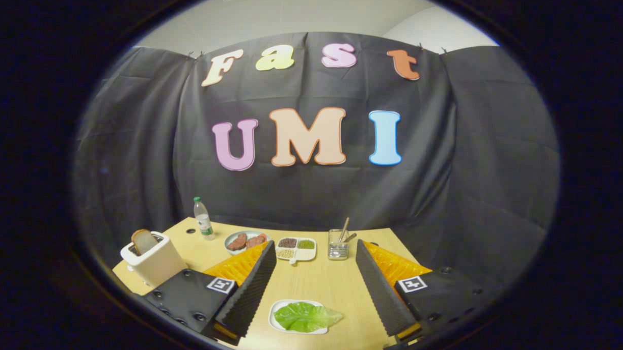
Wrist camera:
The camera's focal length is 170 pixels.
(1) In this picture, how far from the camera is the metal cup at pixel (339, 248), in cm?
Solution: About 55.9 centimeters.
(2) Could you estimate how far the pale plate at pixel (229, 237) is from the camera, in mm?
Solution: 644 millimeters, roughly.
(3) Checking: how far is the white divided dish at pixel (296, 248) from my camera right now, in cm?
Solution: 61.6 centimeters, roughly.
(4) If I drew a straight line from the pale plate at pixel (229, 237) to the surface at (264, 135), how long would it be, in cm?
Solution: approx 58.9 centimeters
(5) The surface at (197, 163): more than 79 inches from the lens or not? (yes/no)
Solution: no
